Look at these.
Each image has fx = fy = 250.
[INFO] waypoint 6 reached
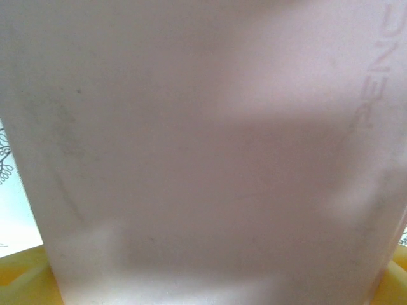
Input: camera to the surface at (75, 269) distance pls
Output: Approximately 62 millimetres
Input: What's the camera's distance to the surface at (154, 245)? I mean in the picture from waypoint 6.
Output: Approximately 59 millimetres
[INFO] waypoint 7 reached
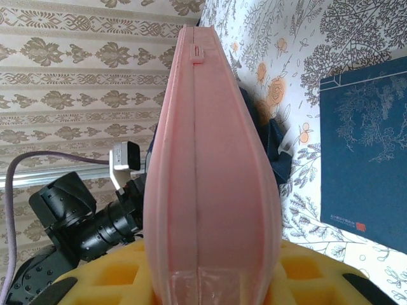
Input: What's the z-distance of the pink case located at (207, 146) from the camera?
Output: Approximately 65 millimetres
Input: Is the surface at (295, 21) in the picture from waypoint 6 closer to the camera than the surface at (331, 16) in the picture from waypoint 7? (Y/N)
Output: Y
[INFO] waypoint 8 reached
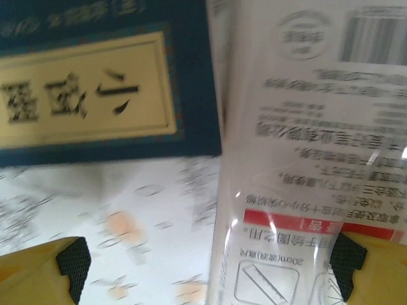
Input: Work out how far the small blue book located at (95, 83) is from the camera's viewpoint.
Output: Approximately 82 millimetres
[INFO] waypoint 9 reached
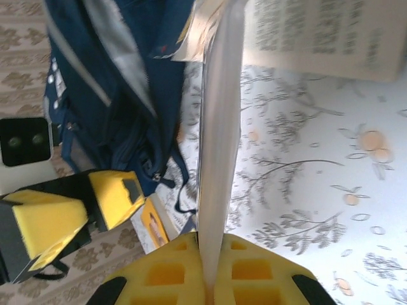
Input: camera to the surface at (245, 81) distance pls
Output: Approximately 205 millimetres
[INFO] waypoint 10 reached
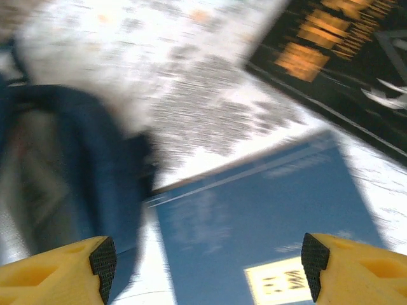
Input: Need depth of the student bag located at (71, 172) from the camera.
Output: Approximately 220 millimetres
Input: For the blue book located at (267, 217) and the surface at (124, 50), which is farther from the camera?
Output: The surface at (124, 50)
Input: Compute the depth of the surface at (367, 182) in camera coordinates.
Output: Approximately 194 millimetres
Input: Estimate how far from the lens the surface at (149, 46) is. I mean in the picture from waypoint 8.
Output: Approximately 75 millimetres
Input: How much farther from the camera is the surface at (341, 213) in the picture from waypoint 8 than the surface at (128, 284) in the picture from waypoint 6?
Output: 32 millimetres
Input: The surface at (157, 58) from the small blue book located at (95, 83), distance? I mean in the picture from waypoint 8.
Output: Approximately 23 millimetres
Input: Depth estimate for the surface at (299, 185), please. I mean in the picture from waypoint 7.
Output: Approximately 265 millimetres
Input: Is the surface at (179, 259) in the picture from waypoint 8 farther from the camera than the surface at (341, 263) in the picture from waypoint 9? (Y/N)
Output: N
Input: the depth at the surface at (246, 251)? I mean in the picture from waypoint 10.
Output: Approximately 213 millimetres
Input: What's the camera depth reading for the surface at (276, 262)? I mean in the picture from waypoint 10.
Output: Approximately 203 millimetres
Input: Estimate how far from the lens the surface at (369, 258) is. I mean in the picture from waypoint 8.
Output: Approximately 72 millimetres
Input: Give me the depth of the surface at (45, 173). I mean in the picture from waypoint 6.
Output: Approximately 52 millimetres
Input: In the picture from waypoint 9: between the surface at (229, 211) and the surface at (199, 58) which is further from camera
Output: The surface at (229, 211)
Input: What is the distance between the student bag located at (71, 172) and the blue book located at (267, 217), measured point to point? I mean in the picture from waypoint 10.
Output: Approximately 177 millimetres
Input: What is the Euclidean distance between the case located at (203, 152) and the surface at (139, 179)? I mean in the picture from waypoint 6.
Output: Approximately 15 millimetres
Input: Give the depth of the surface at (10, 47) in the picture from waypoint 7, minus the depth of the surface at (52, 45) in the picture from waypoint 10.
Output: 109 millimetres
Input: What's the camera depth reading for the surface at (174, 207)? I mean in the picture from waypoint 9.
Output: Approximately 423 millimetres
